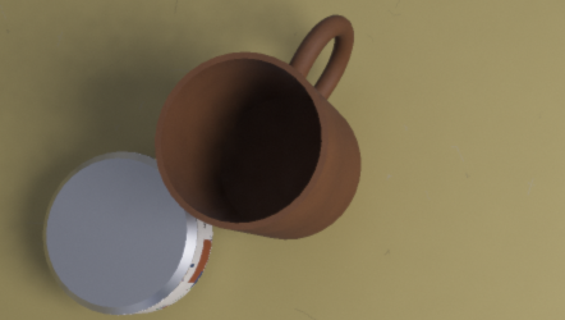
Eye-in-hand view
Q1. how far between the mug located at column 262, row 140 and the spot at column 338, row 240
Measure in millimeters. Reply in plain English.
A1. The straight-line distance between the mug located at column 262, row 140 and the spot at column 338, row 240 is 68 millimeters.

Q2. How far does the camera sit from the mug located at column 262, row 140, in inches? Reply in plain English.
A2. The camera sees the mug located at column 262, row 140 at a depth of 20.5 inches.

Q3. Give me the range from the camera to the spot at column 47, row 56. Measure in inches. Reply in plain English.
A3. The camera sees the spot at column 47, row 56 at a depth of 22.1 inches.

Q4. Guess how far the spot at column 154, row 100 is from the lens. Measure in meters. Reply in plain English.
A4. The distance from the camera to the spot at column 154, row 100 is 0.544 meters.

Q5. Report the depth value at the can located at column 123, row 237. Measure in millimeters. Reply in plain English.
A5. In this image, the depth of the can located at column 123, row 237 is roughly 500 millimeters.

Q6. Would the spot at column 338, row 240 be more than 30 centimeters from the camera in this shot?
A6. Yep

